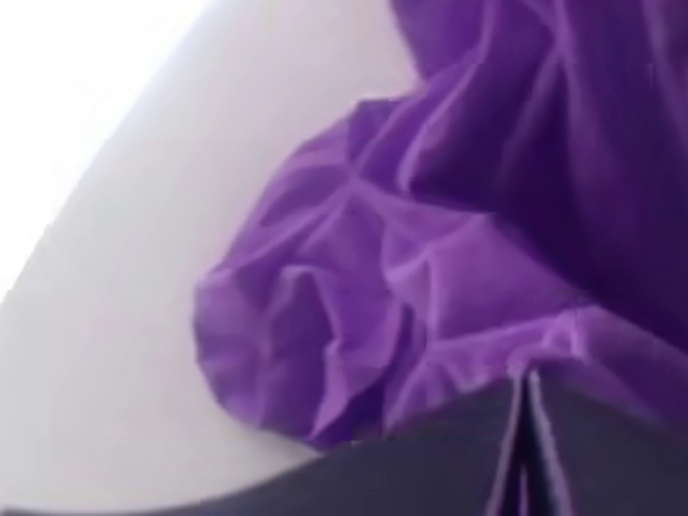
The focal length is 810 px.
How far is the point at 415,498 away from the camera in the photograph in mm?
62

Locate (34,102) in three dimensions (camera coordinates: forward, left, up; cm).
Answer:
(54.9, 22.7, 10.5)

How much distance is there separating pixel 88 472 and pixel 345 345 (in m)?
0.169

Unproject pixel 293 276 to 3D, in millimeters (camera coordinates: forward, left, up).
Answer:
(358, 22, -8)

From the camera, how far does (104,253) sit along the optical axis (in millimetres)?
460

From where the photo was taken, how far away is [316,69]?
463 mm

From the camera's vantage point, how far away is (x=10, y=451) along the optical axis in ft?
1.400

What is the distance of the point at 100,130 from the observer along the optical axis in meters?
0.508

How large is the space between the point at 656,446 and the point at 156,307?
1.256 feet

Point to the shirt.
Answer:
(580, 31)

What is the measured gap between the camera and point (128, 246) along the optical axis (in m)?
0.455

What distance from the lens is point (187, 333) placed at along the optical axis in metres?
0.416

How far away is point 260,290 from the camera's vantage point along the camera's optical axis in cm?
36.7
